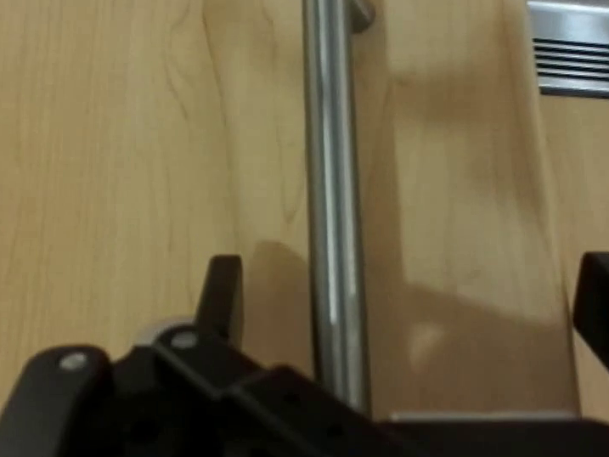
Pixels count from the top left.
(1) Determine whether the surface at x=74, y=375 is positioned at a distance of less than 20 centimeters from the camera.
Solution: Yep
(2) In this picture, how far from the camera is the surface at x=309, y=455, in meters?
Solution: 0.081 meters
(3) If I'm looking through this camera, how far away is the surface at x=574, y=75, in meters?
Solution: 0.423 meters
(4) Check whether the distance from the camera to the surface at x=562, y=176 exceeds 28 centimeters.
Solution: Yep
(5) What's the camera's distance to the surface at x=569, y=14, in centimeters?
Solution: 43.7 centimeters
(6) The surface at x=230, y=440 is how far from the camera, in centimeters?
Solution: 9.5 centimeters
